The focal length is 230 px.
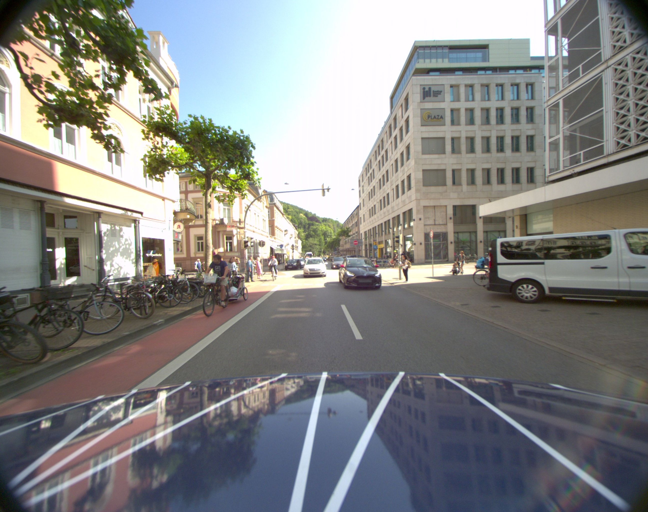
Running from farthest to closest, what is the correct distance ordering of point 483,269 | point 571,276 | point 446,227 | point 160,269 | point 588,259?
point 446,227, point 160,269, point 483,269, point 588,259, point 571,276

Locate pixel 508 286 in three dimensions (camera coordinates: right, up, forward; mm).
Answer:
(5327, -820, 6624)

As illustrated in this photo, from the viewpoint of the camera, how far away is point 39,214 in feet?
27.1

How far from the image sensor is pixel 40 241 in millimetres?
8266

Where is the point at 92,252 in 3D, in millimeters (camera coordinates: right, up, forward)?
(-10646, 264, 10428)

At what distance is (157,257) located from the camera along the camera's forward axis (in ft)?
46.5

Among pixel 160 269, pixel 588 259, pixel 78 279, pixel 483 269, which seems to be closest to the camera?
pixel 588 259

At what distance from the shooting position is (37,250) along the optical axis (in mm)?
8285

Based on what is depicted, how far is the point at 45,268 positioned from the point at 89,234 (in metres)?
2.62

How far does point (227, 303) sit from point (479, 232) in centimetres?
3404

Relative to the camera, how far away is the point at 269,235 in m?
47.3

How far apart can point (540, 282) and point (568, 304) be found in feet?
2.43

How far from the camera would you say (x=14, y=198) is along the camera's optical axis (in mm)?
7537

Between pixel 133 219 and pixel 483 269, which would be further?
pixel 133 219

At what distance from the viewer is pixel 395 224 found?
39.9 m

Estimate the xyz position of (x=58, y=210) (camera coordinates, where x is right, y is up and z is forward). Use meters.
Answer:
(-10.56, 1.89, 9.00)

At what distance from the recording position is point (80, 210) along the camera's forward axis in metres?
9.67

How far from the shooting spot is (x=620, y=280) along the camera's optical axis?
535 cm

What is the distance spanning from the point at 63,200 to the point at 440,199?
34215 millimetres

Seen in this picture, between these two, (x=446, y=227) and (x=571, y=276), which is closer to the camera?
(x=571, y=276)

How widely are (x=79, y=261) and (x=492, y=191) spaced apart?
1597 inches

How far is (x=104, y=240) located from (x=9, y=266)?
3607mm
